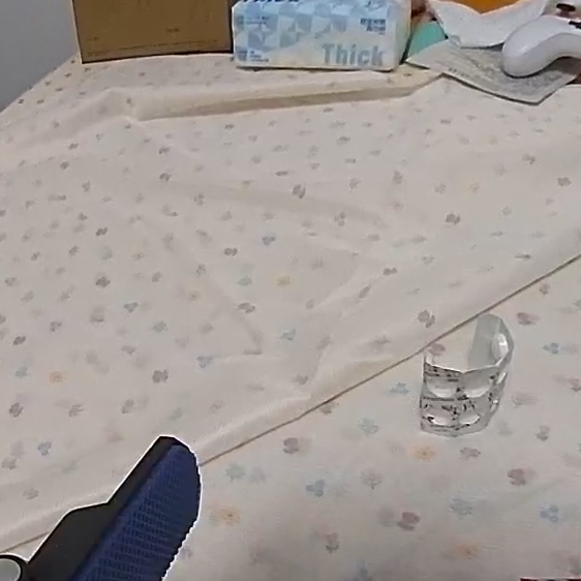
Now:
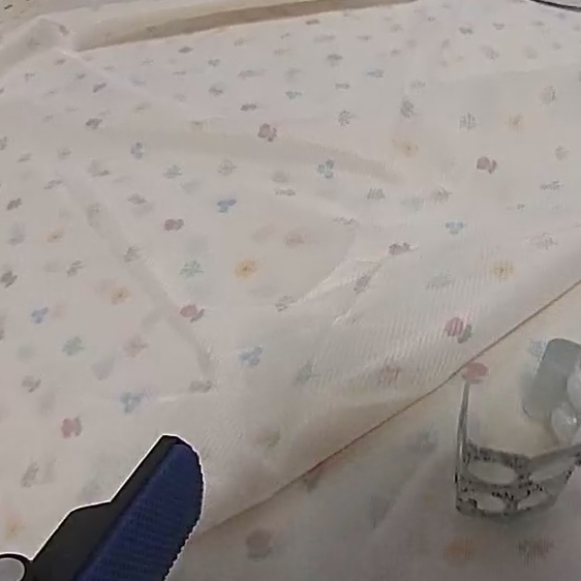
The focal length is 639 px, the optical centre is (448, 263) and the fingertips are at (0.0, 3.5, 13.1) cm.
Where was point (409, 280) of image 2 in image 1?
[395, 290]
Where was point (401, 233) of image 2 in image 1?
[390, 262]
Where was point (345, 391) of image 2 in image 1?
[352, 353]
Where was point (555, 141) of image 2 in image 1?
[503, 202]
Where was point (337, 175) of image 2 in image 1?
[347, 223]
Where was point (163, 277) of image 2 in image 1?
[224, 285]
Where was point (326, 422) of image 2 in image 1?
[340, 371]
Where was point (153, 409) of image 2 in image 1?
[219, 366]
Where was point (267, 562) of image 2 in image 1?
[296, 456]
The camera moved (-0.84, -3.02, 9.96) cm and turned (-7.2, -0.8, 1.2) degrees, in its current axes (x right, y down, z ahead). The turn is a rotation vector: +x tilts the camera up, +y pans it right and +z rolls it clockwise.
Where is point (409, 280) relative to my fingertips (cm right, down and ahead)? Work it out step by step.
Match in image 1: (395, 290)
Lens distortion: small
Without the rotation = (395, 290) rotated by (7.2, 0.8, -1.2) degrees = (404, 211)
Disparity in y = 211 - 280 = -69 px
Pixels from centre = 211 - 263 = -52 px
Depth = (focal length × move down - pixels from centre × move ahead) / disparity = (639 × (-3.02) - (-52) × 9.96) / (-69) = (-1929.78 - (-517.92)) / (-69) = -1411.86 / (-69) = 20.5 cm
Right of the camera = (x - centre x) × depth / focal length = (409 - 448) × 20.5 / 639 = -1.3 cm
Down from the camera = (y - centre y) × depth / focal length = (280 - 263) × 20.5 / 639 = 0.5 cm
Offset = (right, down, depth) - fingertips = (-1.3, 0.5, 20.5) - (0.0, 3.5, 13.1) = (-1.3, -3.0, 7.4) cm
Is that point where the fingertips would close? no
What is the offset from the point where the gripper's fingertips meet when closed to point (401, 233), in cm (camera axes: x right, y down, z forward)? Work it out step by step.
Match in image 1: (390, 262)
Lens distortion: small
Without the rotation = (390, 262) rotated by (7.2, 0.8, -1.2) degrees = (398, 182)
Disparity in y = 182 - 233 = -51 px
Pixels from centre = 182 - 263 = -81 px
Depth = (focal length × move down - pixels from centre × move ahead) / disparity = (639 × (-3.02) - (-81) × 9.96) / (-51) = (-1929.78 - (-806.76)) / (-51) = -1123.02 / (-51) = 22.0 cm
Right of the camera = (x - centre x) × depth / focal length = (401 - 448) × 22.0 / 639 = -1.6 cm
Down from the camera = (y - centre y) × depth / focal length = (233 - 263) × 22.0 / 639 = -1.0 cm
Offset = (right, down, depth) - fingertips = (-1.6, -1.0, 22.0) - (0.0, 3.5, 13.1) = (-1.6, -4.5, 8.9) cm
Is that point where the fingertips would close? no
